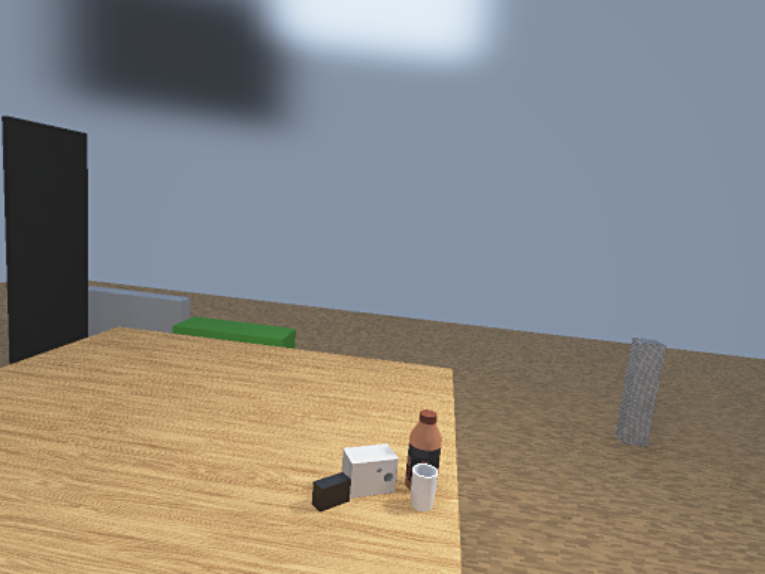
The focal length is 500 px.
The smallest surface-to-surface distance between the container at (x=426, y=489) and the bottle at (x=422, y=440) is 0.011 m.
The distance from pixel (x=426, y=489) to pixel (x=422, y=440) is 0.078 m.
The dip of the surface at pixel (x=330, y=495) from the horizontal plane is 89 deg.
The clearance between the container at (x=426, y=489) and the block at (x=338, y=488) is 0.097 m.
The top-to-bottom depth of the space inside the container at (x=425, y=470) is 0.056 m.
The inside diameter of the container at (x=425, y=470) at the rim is 0.037 m.
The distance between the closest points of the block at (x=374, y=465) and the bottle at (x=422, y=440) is 0.025 m.
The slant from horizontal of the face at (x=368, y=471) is 90 deg.
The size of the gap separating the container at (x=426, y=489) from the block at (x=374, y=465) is 0.031 m.
